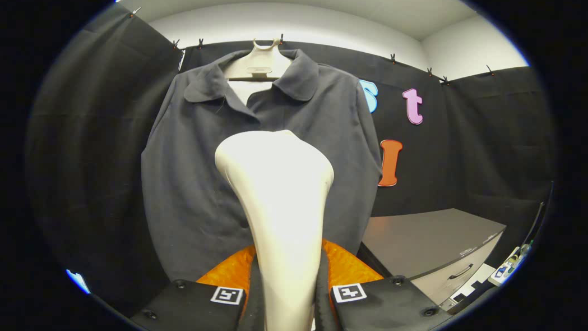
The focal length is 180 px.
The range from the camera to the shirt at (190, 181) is 11.4 inches.
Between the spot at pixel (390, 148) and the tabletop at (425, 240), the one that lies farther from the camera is the spot at pixel (390, 148).
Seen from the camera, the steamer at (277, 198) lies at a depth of 4.5 inches.
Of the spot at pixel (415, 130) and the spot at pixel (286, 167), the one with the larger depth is the spot at pixel (415, 130).
